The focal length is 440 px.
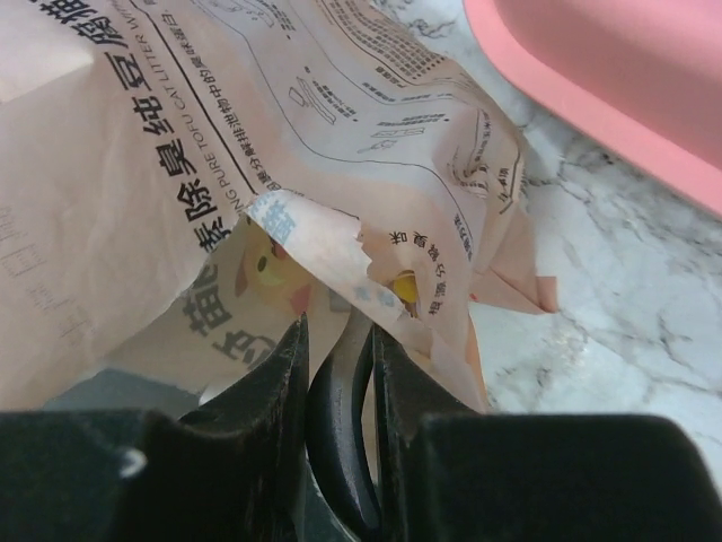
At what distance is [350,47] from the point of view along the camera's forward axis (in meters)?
0.209

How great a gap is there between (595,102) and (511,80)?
3.3 cm

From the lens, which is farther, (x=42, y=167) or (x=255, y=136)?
(x=255, y=136)

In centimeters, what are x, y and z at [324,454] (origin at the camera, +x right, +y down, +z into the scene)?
(-0.9, 4.2, 10.4)

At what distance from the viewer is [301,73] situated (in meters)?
0.185

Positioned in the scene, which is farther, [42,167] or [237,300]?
[237,300]

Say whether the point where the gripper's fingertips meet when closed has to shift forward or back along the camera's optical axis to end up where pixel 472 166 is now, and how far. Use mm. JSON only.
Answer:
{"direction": "forward", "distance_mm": 35}

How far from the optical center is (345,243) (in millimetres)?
122

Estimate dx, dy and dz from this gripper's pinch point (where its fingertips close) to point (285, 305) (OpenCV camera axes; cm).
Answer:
(-2.9, -0.5, 4.8)

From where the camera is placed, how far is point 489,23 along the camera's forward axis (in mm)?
175

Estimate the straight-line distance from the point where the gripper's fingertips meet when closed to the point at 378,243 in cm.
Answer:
3.2

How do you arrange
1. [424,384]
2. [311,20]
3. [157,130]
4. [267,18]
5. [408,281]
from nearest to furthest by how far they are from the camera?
1. [424,384]
2. [157,130]
3. [408,281]
4. [267,18]
5. [311,20]

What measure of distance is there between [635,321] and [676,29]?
181 mm

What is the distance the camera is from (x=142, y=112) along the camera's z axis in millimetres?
124

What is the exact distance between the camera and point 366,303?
0.124 metres

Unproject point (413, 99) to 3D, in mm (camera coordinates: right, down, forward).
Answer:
(22, -77, 196)

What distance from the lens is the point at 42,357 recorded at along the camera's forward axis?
0.351 feet

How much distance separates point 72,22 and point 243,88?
0.172ft

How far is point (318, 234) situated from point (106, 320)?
62 millimetres

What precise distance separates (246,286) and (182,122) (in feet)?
0.278

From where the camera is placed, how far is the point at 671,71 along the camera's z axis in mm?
109

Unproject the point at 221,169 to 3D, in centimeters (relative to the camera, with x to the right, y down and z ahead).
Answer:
(-4.4, -3.2, 13.8)

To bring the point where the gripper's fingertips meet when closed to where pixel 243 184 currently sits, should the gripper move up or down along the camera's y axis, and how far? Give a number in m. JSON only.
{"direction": "up", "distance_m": 0.048}

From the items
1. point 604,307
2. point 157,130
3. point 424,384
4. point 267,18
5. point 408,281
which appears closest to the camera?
point 424,384

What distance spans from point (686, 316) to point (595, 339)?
0.151ft

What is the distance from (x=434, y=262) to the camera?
0.158m
